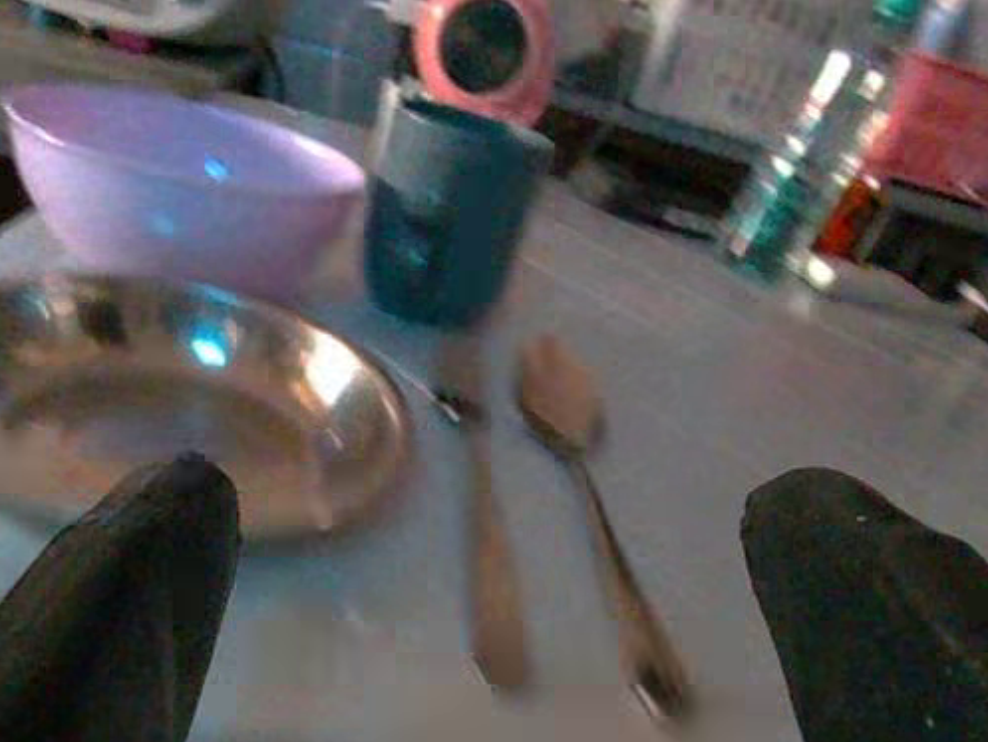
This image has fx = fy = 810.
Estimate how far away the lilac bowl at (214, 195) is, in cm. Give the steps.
Real size: about 12.1 cm
Edge pixels: (16, 162), (345, 217)
Size in the image = sqrt((345 - 16)^2 + (217 - 162)^2) = 334 px
Depth = focal length * real size / size in the image = 810 * 12.1 / 334 = 29.3 cm
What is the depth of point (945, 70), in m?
0.785
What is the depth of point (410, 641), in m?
0.198
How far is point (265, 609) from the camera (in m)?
0.193
